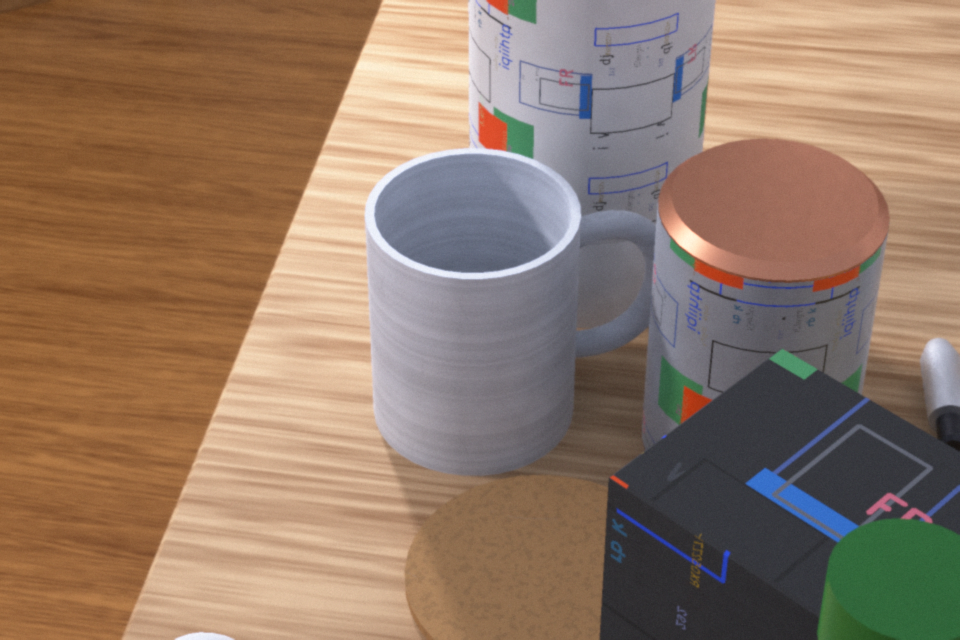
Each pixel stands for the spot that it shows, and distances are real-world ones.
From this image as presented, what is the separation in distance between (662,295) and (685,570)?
203mm

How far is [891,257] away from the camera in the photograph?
0.81 m

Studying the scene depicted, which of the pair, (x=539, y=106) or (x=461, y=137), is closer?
(x=539, y=106)

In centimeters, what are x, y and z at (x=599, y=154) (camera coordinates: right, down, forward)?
(4.2, -5.9, 72.5)

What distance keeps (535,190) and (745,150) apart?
0.08 m

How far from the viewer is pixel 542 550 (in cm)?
68.4

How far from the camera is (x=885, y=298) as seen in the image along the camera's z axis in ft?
2.59

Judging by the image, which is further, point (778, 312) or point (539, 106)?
point (539, 106)

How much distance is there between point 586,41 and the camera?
2.280 ft

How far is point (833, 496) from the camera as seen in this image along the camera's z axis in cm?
47.5

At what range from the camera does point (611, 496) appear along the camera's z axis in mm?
483

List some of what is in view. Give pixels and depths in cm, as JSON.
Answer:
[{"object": "plug", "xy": [942, 390], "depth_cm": 73.0}, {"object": "coaster", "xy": [511, 562], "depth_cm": 67.9}]

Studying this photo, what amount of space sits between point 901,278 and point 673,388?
161mm

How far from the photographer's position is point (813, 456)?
1.591ft

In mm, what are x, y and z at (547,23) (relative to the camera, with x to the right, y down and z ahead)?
(23, -100, 694)

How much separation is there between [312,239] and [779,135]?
20.8 centimetres

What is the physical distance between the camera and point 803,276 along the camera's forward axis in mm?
631

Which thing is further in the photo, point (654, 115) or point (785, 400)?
point (654, 115)
